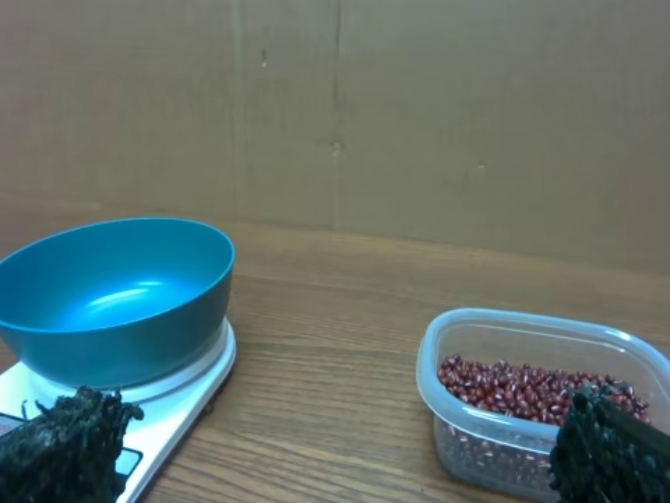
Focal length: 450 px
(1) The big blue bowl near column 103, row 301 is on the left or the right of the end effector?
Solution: left
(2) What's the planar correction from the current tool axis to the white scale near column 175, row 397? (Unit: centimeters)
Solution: left 12.2 and down 15.5
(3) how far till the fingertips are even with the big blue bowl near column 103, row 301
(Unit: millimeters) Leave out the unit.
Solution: 261
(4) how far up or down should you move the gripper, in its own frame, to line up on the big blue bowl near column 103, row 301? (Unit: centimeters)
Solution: down 13.0
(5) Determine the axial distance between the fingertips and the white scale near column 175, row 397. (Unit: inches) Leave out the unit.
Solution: 6.8
